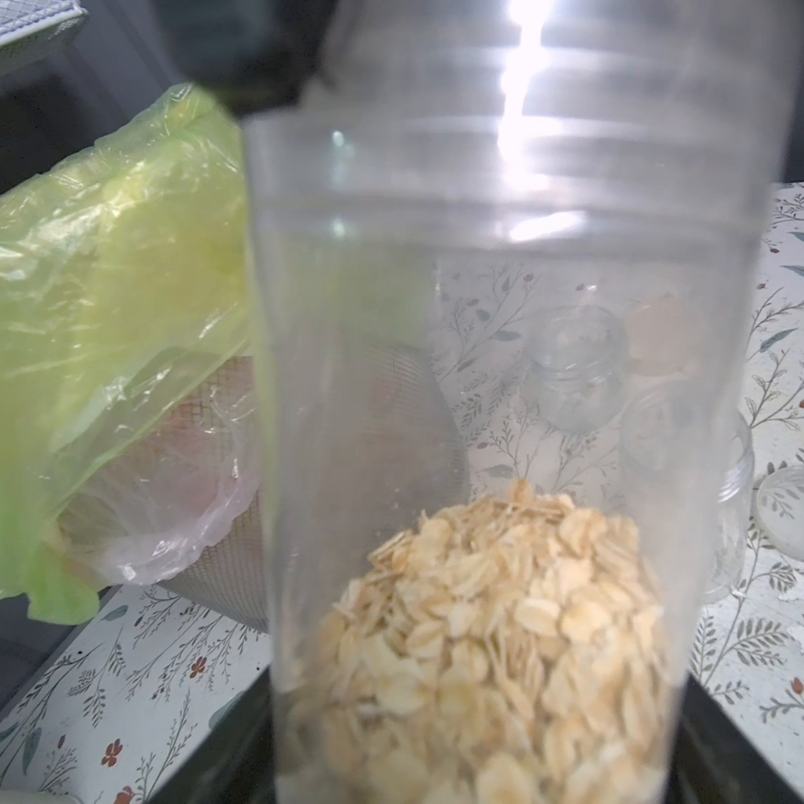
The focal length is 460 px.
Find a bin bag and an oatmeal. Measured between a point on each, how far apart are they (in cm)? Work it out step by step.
Bin bag: at (31, 309), depth ≈ 13.1 cm
Oatmeal: at (488, 646), depth ≈ 6.0 cm
Difference in the image plane ≈ 14.0 cm
Depth difference = 13.1 - 6.0 = 7.1 cm
Total distance = √(difference in the image plane² + depth difference²) = √(14.0² + 7.1²) = 15.7 cm
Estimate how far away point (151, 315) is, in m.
0.149
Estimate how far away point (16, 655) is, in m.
0.439
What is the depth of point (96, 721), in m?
0.364
